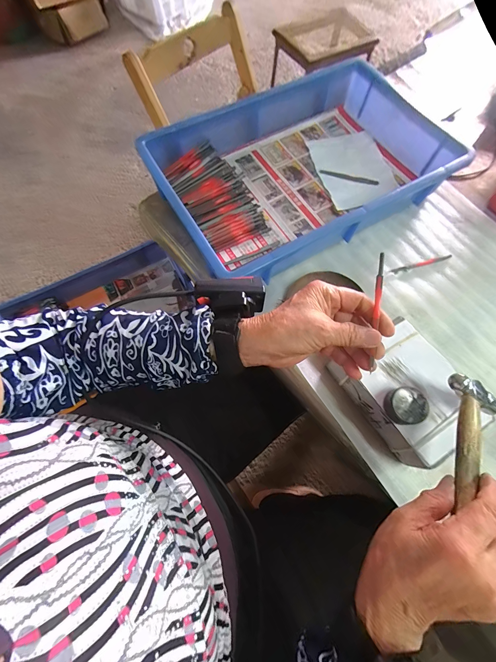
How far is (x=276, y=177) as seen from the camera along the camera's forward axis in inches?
19.50

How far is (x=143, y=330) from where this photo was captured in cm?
26.8

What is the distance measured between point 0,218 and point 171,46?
1.03 metres

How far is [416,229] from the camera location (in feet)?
1.51

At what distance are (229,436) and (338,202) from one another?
0.41m

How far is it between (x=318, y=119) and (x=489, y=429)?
0.58 m

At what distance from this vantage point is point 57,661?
0.462ft

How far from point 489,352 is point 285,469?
2.058 ft

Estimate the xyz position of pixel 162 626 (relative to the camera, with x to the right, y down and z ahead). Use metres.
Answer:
(-0.054, 0.186, 0.178)

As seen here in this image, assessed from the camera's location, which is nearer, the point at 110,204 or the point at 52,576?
the point at 52,576

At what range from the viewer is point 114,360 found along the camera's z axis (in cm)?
27.2

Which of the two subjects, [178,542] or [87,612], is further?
[178,542]

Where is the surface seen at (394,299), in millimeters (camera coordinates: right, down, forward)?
(215, -46, 415)

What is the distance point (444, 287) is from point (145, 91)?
0.82 meters

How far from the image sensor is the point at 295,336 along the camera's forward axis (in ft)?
0.79

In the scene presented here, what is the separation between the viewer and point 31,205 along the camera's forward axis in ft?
3.87

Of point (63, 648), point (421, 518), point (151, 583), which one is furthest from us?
point (421, 518)

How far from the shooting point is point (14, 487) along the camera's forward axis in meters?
0.15

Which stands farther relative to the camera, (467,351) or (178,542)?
(467,351)

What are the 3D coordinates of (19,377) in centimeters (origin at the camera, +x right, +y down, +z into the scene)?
(-18.1, 3.6, 22.4)

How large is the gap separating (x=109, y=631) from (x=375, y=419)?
295 millimetres

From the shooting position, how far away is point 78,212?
1.18 metres

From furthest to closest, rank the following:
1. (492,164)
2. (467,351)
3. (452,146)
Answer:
(492,164) > (452,146) > (467,351)
